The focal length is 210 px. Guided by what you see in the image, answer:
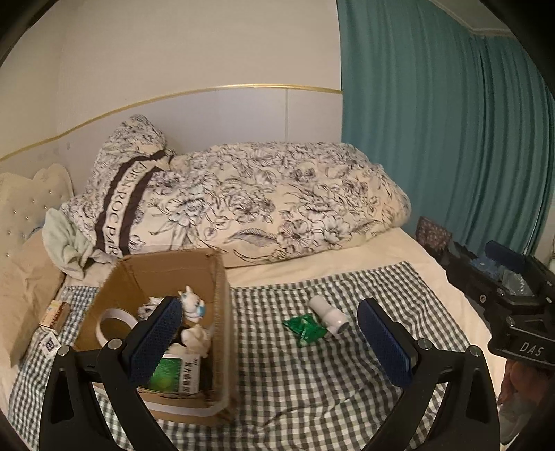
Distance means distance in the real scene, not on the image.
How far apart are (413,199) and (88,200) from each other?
6.685ft

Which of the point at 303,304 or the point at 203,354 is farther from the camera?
the point at 303,304

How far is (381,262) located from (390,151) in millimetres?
1083

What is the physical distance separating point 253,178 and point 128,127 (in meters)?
0.662

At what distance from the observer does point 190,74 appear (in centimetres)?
88.5

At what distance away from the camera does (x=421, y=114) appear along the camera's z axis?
1.062 meters

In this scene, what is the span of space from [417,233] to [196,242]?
6.331 ft

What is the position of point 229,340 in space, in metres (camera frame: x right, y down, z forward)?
(-0.059, 0.152, 0.287)

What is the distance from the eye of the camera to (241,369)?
323mm

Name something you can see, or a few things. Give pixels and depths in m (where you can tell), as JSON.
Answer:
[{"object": "tape roll", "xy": [111, 321], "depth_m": 0.274}, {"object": "cardboard box", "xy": [219, 278], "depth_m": 0.323}, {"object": "small orange-and-white box", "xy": [54, 314]}, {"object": "rolled floral duvet", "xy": [278, 205], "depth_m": 0.592}, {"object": "white label card", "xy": [49, 343]}, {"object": "white bottle", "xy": [328, 314], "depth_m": 0.387}]

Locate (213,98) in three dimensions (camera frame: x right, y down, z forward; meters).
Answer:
(-0.309, -0.778, 0.976)

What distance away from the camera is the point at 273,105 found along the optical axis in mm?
1027

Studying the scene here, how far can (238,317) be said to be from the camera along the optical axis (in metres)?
0.428

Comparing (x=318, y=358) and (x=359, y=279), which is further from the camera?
(x=359, y=279)

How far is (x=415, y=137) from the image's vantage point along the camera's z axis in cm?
115.9

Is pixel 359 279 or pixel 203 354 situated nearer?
pixel 203 354

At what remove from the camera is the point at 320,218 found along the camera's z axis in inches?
23.18

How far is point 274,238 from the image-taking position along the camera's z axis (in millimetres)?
553
